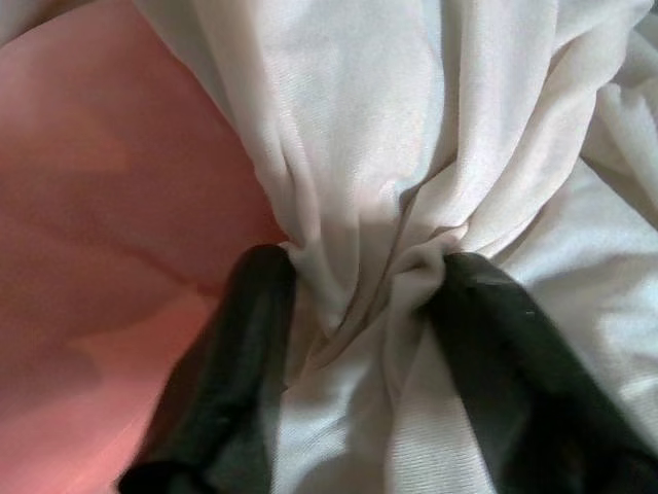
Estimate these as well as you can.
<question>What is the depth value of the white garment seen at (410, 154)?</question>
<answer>96 mm.</answer>
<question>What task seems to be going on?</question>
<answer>The gripper seems to be grasping a piece of white fabric.</answer>
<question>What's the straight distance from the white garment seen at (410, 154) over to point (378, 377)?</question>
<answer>51 mm.</answer>
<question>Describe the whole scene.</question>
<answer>Two dark gripper fingers reach in from the bottom of the view and press around a bunched piece of white fabric. The fabric is gathered into folds between them and spreads out above and to the right. A smooth pinkish-red surface fills the left side.</answer>
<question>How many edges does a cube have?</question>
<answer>12 edges</answer>
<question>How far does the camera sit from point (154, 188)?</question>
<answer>108 mm.</answer>
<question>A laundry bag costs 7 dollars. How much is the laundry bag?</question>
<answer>7 dollars</answer>
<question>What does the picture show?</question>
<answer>It shows a close-up of white fabric bunched between two dark gripper fingers, with a pinkish-red surface on the left.</answer>
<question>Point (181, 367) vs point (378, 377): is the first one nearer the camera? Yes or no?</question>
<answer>Yes.</answer>
